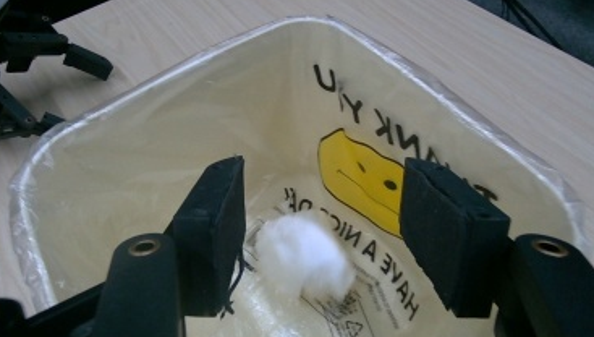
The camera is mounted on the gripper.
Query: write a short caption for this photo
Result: a robot gripper reaches over a bin lined with a smiley face plastic bag that has a fluffy white ball inside.
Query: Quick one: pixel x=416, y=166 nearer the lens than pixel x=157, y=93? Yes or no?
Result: Yes.
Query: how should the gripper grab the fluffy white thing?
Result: pinch it gently, it's soft
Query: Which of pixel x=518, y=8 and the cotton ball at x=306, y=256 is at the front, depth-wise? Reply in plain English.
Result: The cotton ball at x=306, y=256, by the look of it.
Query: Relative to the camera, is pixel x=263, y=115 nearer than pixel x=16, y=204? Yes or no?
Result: No.
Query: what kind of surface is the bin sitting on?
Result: it's on a light wood-look tabletop.
